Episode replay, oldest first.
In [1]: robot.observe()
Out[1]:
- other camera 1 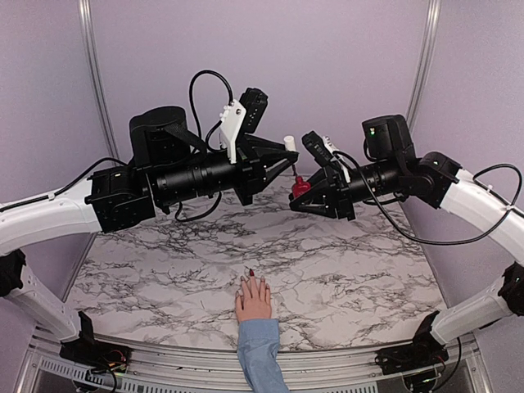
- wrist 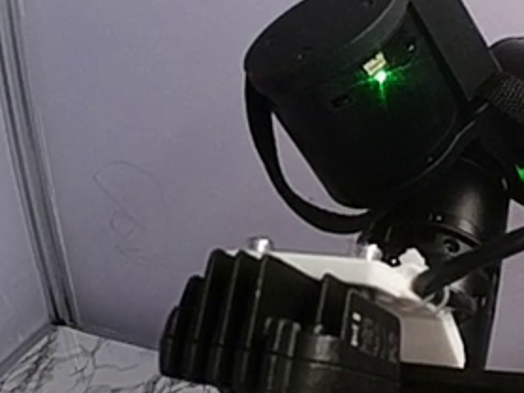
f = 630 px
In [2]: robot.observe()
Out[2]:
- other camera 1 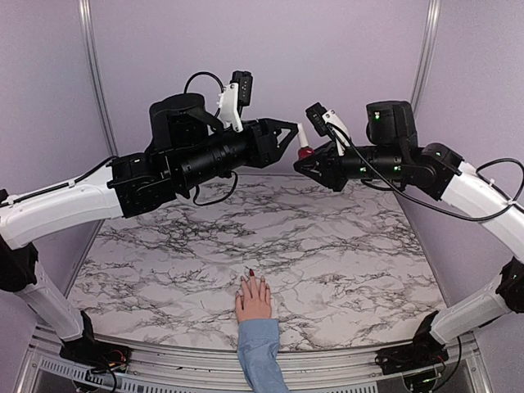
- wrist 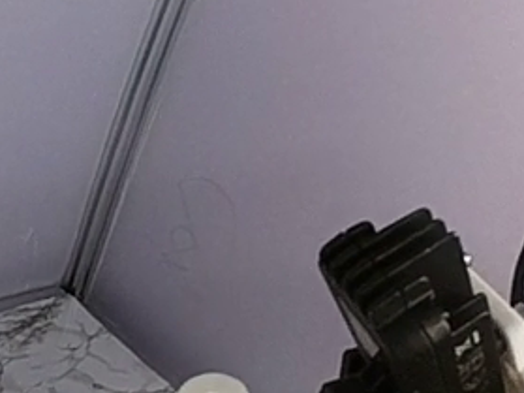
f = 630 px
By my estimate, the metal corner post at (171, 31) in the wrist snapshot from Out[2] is 31.0 inches from the camera.
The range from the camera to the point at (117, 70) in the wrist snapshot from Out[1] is 29.3 inches.
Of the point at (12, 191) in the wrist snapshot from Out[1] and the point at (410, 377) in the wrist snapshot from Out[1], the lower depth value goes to the point at (410, 377) in the wrist snapshot from Out[1].
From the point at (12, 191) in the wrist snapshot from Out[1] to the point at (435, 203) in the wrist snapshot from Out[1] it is 29.1 inches.
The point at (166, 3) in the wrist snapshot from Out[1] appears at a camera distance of 27.0 inches.
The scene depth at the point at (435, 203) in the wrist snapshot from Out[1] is 8.6 inches.
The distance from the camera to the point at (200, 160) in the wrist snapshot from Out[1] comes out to 29.4 inches.
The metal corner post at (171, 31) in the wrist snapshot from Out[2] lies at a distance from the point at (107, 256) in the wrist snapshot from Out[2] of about 13.2 inches.
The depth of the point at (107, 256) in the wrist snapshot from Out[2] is 35.2 inches.
